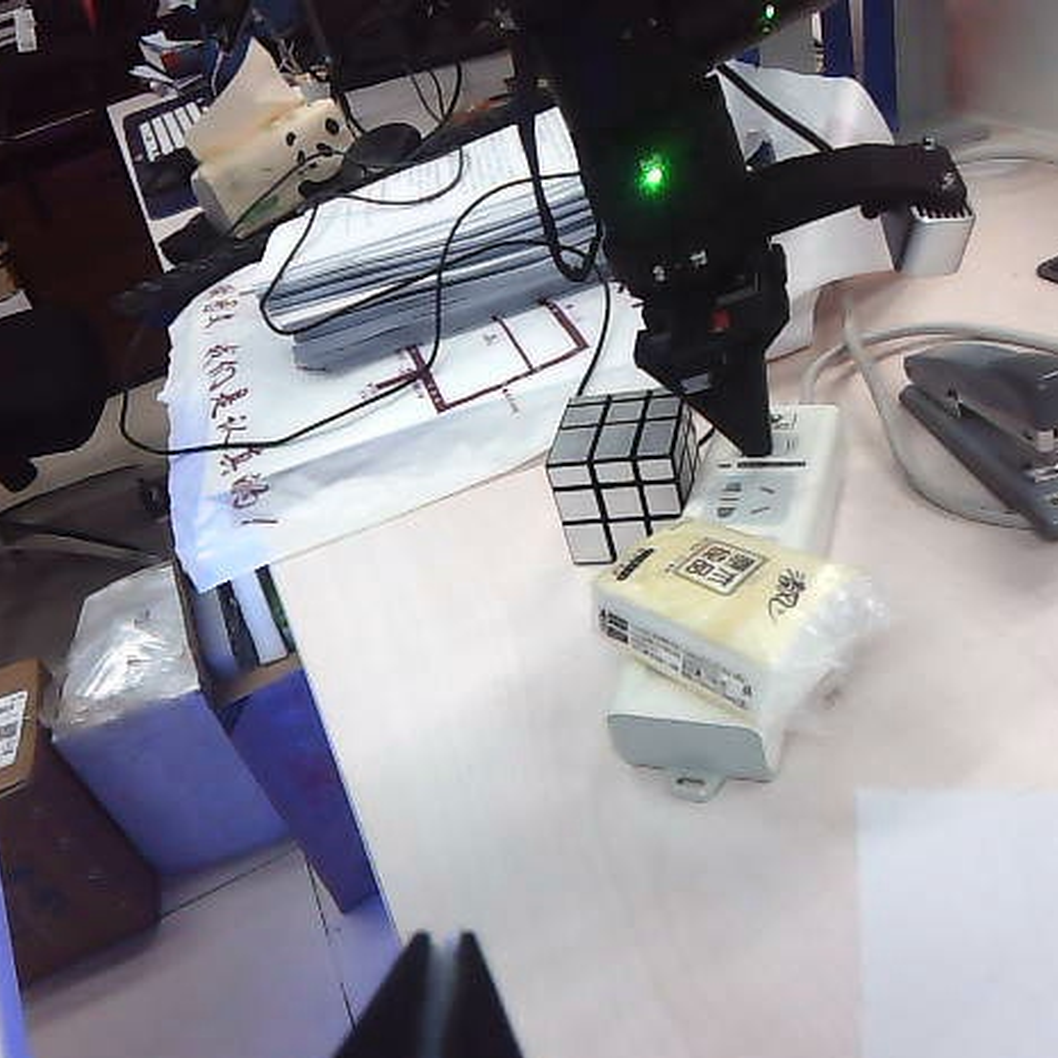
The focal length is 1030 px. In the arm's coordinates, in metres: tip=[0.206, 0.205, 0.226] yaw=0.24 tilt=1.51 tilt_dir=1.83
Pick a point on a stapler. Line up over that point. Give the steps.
Stapler: pixel (1018, 426)
Spot straight below the gripper: below the picture
Offset right in the picture: about 0.165 m
Offset up in the picture: about 0.322 m
Picture right, in the arm's axes = (cos(yaw), sin(yaw)) = (cos(0.24), sin(0.24)) = (0.971, 0.238)
Picture up, in the arm's axes = (-sin(yaw), cos(yaw)) = (-0.238, 0.971)
Move = offset right * picture right + offset up * picture up = 0.165 * (0.971, 0.238) + 0.322 * (-0.238, 0.971) = (0.084, 0.352) m
New position = tip + move = (0.206, 0.205) + (0.084, 0.352) = (0.290, 0.557) m
Distance to move = sqrt(0.084^2 + 0.352^2) = 0.362 m
Lined up to begin with (within 0.02 m)? 0.362 >= 0.02, so no
